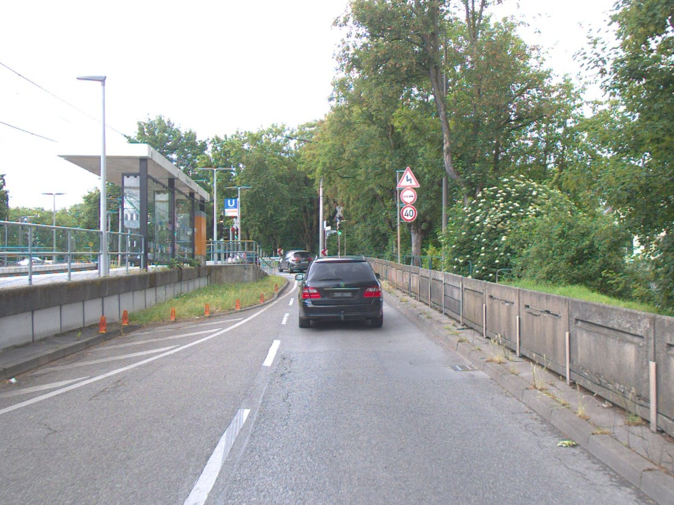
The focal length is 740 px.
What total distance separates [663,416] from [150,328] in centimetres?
1162

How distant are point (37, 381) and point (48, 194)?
3779 cm

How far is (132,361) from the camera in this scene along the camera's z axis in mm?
10651

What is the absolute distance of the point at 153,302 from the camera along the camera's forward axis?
19.0 metres

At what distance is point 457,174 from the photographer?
28.0m

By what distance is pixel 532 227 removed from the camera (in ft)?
85.5

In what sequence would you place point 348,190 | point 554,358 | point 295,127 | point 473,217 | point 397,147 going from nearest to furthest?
1. point 554,358
2. point 473,217
3. point 397,147
4. point 348,190
5. point 295,127

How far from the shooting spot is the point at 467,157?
27.9 metres

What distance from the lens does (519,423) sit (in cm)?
695

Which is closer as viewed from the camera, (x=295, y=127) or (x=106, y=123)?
(x=106, y=123)

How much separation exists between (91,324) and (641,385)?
1054 cm

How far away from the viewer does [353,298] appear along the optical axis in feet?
47.4

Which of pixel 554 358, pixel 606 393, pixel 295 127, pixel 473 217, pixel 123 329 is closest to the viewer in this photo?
pixel 606 393

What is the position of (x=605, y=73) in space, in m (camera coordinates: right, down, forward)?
(4.63, -2.93, 12.68)

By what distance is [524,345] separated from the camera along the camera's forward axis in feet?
33.4

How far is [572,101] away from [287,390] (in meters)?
23.0

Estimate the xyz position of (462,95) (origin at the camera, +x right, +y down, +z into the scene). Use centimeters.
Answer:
(501, -600, 2952)

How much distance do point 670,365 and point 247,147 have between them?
68.9m

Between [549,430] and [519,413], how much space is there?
70cm

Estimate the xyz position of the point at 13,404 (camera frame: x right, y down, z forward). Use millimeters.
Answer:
(-3330, 1489, 7676)

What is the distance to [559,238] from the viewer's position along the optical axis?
21473 millimetres

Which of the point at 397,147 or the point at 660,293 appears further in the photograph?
the point at 397,147

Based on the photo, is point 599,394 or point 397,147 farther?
point 397,147
